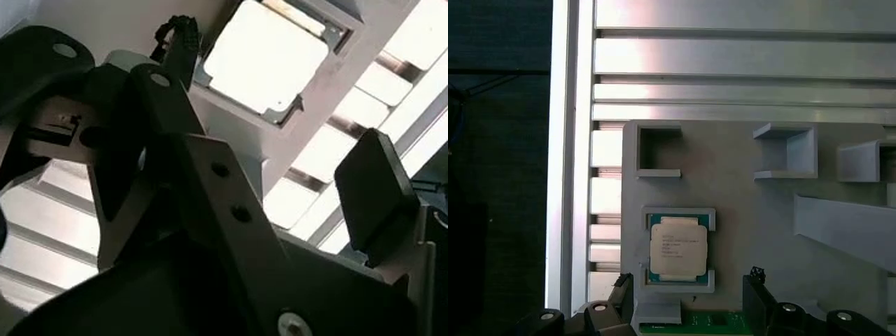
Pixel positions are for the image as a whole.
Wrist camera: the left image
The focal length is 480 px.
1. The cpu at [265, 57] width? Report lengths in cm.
4.3
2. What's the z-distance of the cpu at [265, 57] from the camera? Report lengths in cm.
20.4
